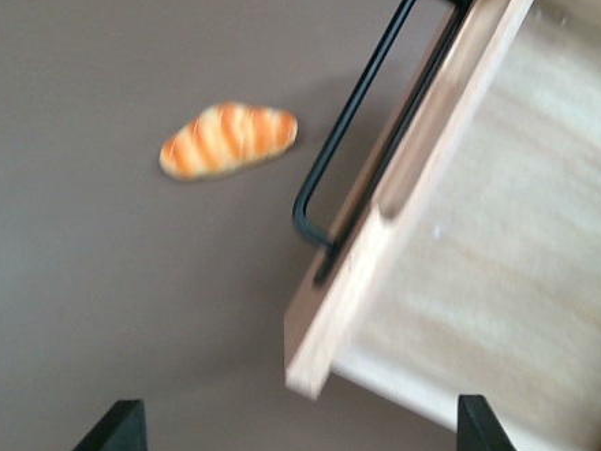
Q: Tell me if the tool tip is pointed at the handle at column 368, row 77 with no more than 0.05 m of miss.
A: No
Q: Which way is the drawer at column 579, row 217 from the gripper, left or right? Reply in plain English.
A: I'm going with right.
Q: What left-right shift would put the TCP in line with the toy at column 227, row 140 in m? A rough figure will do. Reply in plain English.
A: 0.09 m left, roughly.
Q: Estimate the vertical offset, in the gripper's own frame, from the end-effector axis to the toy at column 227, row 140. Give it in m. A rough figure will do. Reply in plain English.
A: About 0.06 m up.
